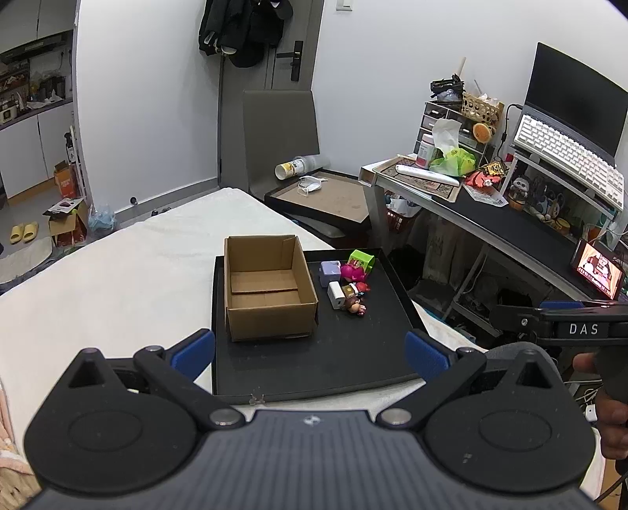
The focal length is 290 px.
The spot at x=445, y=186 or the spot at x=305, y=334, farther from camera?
the spot at x=445, y=186
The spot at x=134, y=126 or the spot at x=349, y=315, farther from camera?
the spot at x=134, y=126
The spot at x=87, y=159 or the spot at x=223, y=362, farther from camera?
the spot at x=87, y=159
